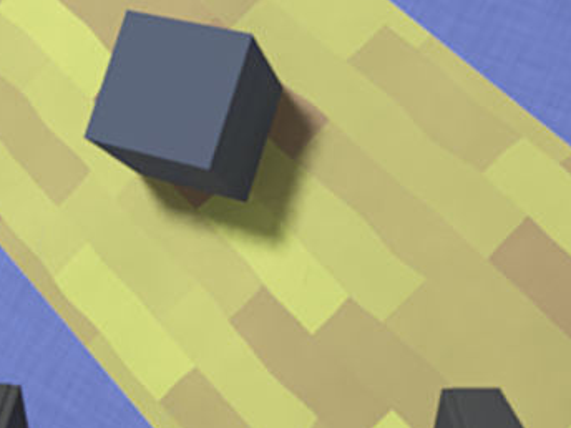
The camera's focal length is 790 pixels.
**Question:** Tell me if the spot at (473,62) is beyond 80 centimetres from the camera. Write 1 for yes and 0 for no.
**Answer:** 0

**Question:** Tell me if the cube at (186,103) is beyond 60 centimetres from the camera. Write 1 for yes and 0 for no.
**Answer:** 0

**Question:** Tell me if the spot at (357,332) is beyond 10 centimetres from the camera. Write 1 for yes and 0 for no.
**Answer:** 1

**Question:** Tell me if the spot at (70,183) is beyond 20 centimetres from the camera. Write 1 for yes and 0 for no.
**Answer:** 1

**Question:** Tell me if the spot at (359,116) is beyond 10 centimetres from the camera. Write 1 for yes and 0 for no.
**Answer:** 1

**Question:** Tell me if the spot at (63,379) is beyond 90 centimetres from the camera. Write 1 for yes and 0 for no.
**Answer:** 0

